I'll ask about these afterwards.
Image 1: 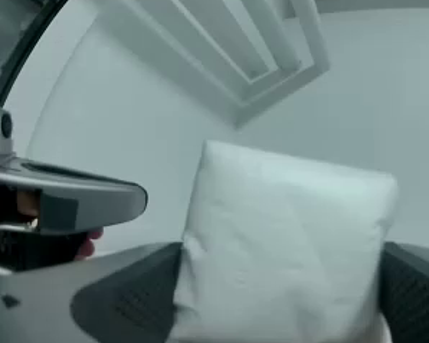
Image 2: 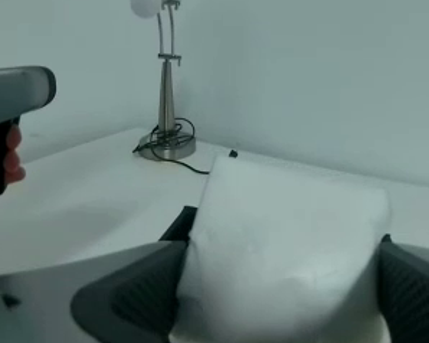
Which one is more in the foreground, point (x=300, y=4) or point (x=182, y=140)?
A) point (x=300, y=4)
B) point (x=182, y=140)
A) point (x=300, y=4)

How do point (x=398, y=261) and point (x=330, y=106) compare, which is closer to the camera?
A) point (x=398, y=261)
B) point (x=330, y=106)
A) point (x=398, y=261)

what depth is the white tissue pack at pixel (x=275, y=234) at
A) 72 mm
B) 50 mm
A) 72 mm

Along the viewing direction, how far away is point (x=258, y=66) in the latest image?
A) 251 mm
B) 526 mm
B) 526 mm

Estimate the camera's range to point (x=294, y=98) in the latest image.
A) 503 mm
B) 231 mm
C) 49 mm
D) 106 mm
A) 503 mm

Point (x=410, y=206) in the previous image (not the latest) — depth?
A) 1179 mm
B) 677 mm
B) 677 mm

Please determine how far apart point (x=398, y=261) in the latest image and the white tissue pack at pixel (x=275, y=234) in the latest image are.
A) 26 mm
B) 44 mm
B) 44 mm

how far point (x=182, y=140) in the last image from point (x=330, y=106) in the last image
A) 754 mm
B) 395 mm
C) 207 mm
B) 395 mm

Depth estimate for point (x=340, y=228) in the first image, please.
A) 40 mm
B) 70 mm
B) 70 mm

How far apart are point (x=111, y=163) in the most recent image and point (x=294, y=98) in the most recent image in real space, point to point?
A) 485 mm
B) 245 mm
A) 485 mm

